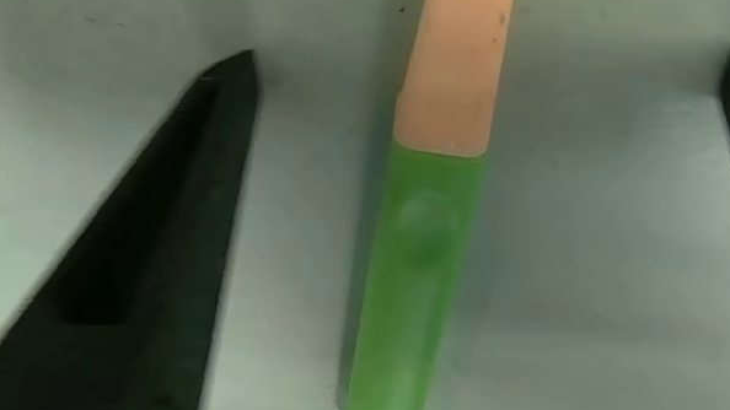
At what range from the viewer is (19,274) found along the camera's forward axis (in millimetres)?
156

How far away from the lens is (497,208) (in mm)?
144

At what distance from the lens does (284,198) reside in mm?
144

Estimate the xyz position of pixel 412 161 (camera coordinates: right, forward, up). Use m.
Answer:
(0.007, 0.123, 0.007)

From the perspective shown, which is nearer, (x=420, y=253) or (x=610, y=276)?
(x=420, y=253)

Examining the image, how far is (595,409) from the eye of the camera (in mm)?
168

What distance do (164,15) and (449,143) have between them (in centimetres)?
5.0

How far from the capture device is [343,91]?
13.3cm

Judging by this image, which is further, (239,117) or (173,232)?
(239,117)

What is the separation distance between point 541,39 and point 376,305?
0.171 feet

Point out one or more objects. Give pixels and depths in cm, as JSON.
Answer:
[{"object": "fork", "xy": [447, 75], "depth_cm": 11.6}]

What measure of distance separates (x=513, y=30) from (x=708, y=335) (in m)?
0.076

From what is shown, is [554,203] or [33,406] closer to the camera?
[33,406]

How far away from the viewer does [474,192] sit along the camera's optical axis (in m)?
0.127

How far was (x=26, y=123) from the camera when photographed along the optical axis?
0.456 ft

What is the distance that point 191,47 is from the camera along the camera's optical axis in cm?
13.0

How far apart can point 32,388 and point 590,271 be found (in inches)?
4.04

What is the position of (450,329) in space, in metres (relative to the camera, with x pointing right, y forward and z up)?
(0.017, 0.157, -0.024)
